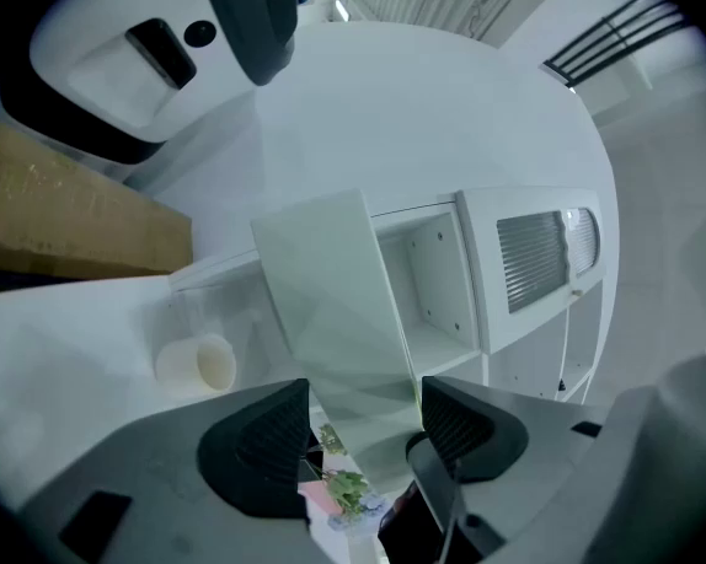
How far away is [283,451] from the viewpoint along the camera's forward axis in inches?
2.28

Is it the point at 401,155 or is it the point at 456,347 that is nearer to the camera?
the point at 456,347

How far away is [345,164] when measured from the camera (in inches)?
19.03

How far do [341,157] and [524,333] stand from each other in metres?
0.63

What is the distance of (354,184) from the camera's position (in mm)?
488

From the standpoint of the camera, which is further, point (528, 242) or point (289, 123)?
point (289, 123)

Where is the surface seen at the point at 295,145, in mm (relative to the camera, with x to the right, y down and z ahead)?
(-171, -402, 471)

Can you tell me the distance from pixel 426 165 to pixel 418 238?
29.0 cm

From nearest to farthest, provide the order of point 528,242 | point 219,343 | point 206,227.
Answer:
point 219,343 < point 528,242 < point 206,227

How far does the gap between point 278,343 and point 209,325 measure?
0.665ft

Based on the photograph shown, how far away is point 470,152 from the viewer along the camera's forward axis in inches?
19.94

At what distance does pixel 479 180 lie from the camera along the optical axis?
1.682 feet

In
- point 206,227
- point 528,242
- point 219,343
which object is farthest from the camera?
point 206,227

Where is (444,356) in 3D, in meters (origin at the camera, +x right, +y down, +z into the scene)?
(0.168, 0.139, 0.304)

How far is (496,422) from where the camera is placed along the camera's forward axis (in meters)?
0.04

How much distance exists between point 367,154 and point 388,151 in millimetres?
65

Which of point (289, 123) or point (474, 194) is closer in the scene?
point (474, 194)

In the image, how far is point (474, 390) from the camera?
2.29 inches

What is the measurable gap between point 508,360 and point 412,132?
90.3 centimetres

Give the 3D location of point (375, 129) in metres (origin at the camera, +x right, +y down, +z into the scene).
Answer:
(0.065, -0.476, 0.485)

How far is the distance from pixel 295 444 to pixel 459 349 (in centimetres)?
33.8

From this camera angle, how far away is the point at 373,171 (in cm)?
49.0

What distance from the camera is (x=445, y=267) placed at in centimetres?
32.9
